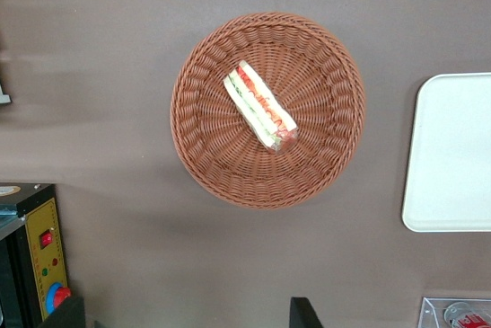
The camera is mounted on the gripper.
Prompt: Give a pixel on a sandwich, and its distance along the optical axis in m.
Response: (261, 105), 0.48 m

